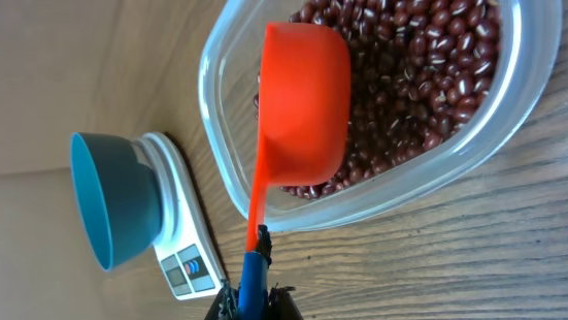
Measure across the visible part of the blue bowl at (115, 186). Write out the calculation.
Actual size ~ 13.7 cm
Edge pixels: (102, 134), (132, 256)
Apparent size = sqrt((132 - 102)**2 + (256 - 134)**2) = 126 px
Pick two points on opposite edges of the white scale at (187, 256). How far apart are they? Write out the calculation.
Actual size ~ 20.9 cm
Edge pixels: (144, 135), (201, 296)
Apparent size = sqrt((201 - 144)**2 + (296 - 135)**2) = 171 px
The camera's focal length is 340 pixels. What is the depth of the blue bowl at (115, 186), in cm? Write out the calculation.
Distance = focal length * actual size / apparent size = 340 * 13.7 / 126 = 37.0 cm
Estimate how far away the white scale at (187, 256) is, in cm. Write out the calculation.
Distance = focal length * actual size / apparent size = 340 * 20.9 / 171 = 41.6 cm
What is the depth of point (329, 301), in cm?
25.7
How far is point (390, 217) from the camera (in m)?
0.203
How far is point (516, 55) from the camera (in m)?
0.082
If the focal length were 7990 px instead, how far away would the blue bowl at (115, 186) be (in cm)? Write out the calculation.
Distance = focal length * actual size / apparent size = 7990 * 13.7 / 126 = 868.8 cm
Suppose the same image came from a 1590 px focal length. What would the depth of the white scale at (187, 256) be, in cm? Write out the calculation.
Distance = focal length * actual size / apparent size = 1590 * 20.9 / 171 = 194.3 cm
